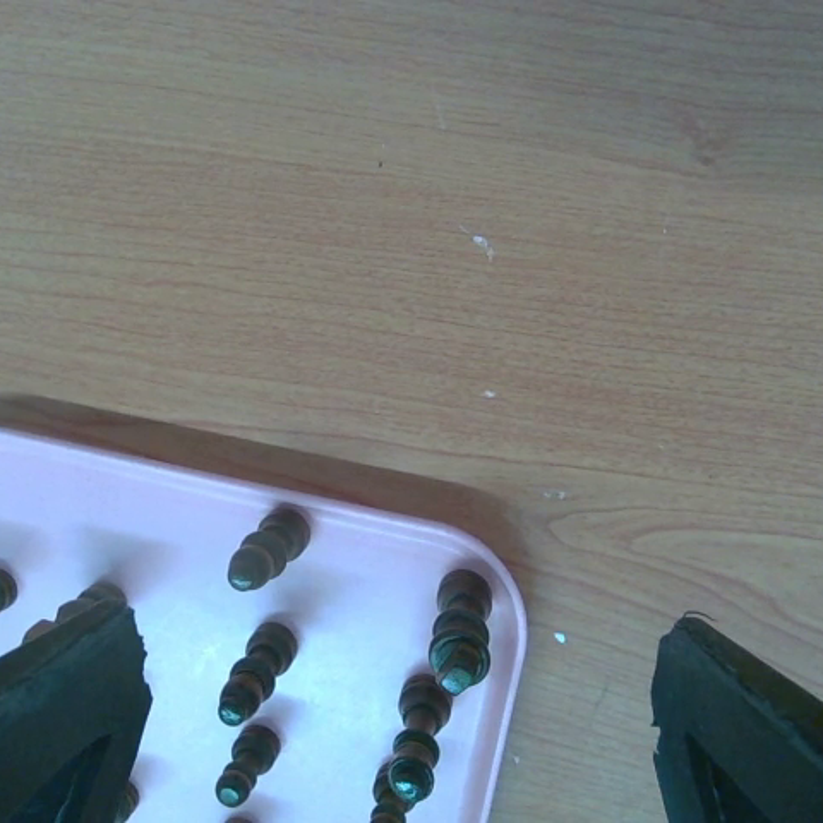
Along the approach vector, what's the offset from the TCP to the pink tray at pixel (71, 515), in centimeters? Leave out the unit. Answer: 12.5
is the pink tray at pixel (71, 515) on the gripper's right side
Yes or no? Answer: no
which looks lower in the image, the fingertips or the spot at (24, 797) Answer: the spot at (24, 797)
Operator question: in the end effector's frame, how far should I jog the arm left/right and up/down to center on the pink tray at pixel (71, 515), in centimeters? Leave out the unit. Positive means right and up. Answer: -12.0, -6.5
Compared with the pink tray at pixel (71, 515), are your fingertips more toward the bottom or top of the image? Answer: bottom
